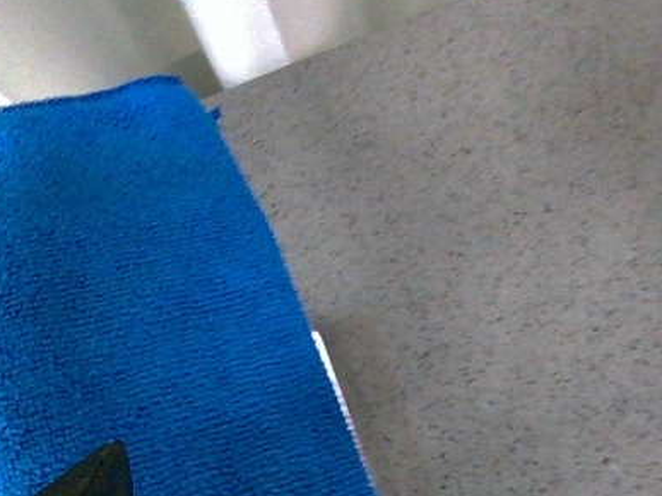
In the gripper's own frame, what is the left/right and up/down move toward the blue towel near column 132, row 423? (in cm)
left 6.3, down 4.4
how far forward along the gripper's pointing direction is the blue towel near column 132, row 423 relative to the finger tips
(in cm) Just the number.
6.8
